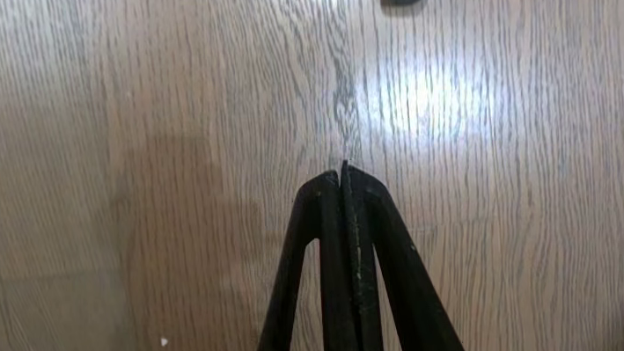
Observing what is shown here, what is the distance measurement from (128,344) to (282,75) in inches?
12.42

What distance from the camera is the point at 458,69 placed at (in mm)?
554

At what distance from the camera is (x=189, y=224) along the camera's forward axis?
557mm

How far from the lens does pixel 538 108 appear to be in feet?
1.835

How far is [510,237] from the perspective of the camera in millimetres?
567

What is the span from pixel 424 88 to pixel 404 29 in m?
0.059

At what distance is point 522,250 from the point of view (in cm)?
56.8

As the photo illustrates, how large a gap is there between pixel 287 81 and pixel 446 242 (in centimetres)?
22.3

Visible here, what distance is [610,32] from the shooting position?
557 millimetres

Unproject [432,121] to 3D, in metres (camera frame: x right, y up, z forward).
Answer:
(0.114, 0.053, 0.557)

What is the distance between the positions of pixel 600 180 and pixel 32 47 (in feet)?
1.882

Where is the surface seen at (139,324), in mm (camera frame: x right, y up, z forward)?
(-180, -152, 563)

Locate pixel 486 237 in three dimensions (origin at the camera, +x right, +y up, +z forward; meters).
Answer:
(0.171, -0.061, 0.566)

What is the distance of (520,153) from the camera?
1.843ft

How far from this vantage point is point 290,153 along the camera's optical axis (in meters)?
0.554

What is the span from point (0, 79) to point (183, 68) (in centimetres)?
18.1

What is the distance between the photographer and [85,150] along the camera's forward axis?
0.550 m

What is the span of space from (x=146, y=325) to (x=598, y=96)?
1.652 feet
